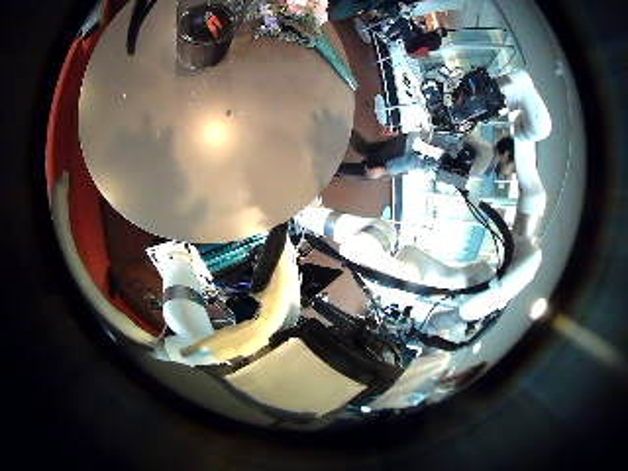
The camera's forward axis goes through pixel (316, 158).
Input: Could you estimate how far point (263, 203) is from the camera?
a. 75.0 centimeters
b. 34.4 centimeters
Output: b
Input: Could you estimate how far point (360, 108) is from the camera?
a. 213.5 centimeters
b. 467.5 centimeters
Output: a
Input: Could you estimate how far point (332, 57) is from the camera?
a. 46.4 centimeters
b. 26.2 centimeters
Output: a
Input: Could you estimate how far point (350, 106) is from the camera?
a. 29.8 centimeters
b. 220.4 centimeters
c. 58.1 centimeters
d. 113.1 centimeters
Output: c
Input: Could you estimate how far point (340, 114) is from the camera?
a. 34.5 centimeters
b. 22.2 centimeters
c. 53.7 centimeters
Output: c
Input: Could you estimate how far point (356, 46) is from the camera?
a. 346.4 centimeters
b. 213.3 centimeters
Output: b
